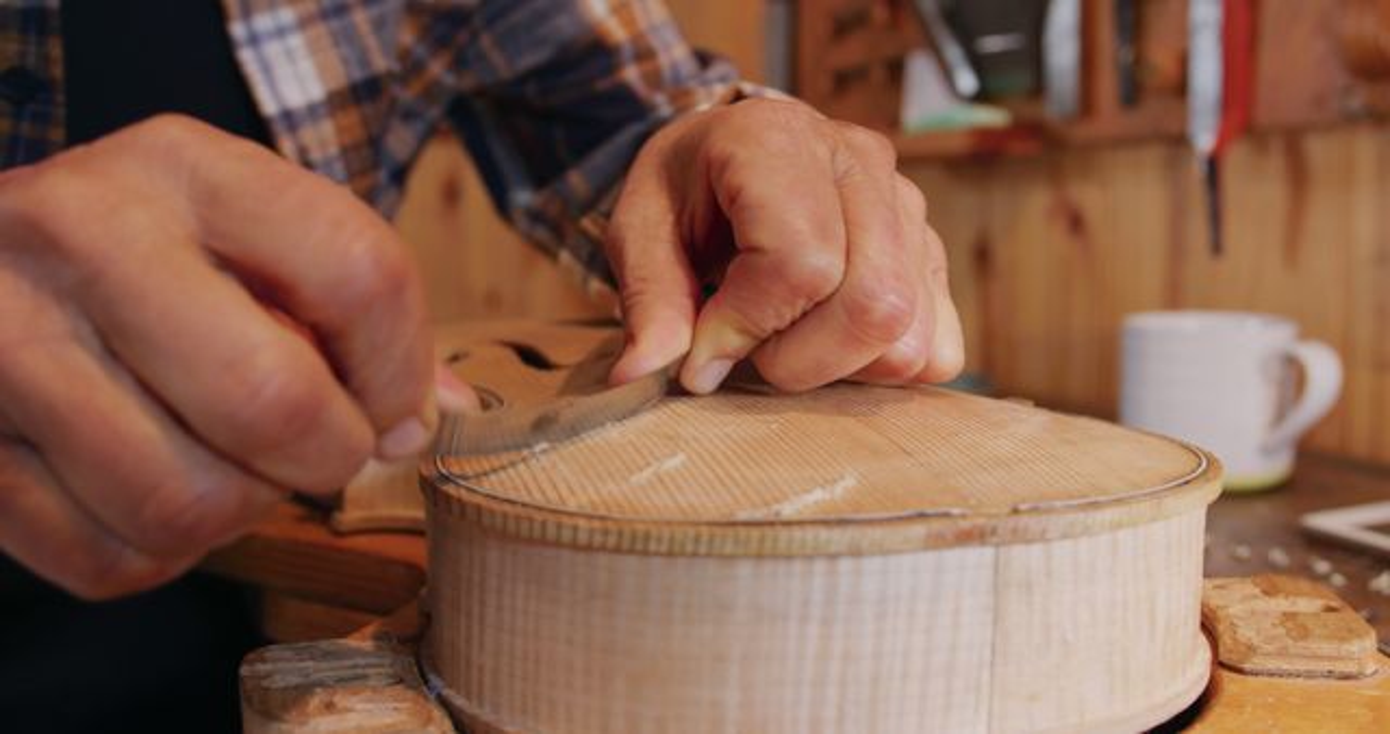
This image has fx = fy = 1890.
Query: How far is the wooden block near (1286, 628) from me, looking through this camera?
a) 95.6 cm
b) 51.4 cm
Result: b)
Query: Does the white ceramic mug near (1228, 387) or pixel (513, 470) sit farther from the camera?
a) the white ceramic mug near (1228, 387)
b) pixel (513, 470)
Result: a)
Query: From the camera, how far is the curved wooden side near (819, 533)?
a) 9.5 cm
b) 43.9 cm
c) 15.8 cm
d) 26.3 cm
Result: b)
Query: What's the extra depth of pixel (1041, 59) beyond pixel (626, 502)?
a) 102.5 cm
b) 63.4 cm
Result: b)
